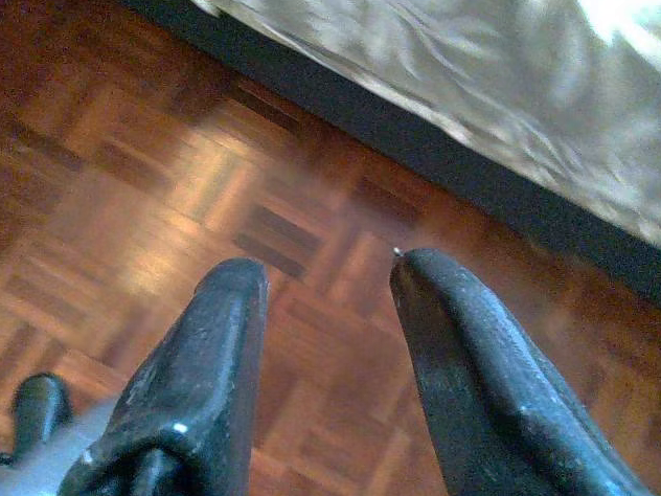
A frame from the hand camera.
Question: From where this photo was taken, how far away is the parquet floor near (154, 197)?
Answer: 66.8 centimeters

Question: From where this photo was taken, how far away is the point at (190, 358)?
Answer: 6.1 centimeters

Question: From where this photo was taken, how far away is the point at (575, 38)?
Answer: 34.9 centimeters

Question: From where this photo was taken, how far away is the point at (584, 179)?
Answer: 50.2 centimeters

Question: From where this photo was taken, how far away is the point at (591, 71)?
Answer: 36.9 centimeters

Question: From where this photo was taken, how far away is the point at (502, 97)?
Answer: 44.3 centimeters

